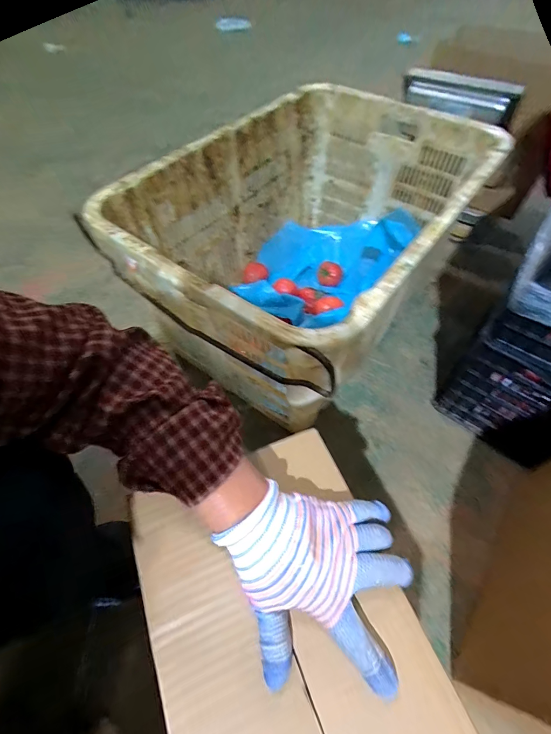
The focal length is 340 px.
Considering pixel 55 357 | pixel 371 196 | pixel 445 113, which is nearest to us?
pixel 55 357

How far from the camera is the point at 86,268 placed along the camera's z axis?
1.106 m

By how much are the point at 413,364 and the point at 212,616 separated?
677 mm

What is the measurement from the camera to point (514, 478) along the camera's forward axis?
63.5cm

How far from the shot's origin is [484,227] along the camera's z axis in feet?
3.239

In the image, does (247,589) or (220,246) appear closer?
(247,589)

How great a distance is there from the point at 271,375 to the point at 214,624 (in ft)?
0.922

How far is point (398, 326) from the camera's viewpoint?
2.812 feet

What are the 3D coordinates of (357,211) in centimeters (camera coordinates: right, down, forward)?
(22.4, -42.4, 93.8)

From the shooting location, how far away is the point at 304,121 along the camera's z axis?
79.1cm

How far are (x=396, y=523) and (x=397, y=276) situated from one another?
0.444m

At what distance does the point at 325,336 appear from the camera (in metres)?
0.376

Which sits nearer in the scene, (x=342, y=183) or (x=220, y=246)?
(x=220, y=246)

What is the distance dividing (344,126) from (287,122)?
0.453 feet

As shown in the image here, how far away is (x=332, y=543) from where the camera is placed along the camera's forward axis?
0.265 metres

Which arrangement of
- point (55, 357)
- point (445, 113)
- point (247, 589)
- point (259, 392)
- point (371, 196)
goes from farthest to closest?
point (371, 196), point (445, 113), point (259, 392), point (247, 589), point (55, 357)

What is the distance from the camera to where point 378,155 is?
81.8cm

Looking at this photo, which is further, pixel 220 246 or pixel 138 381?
pixel 220 246

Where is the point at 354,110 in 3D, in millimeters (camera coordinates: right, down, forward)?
(175, -567, 761)

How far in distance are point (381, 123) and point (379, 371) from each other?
559 mm

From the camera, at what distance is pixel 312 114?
2.580 ft

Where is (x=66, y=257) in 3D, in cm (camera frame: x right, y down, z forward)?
(-67.8, -35.4, 111.4)

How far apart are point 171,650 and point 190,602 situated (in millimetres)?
32
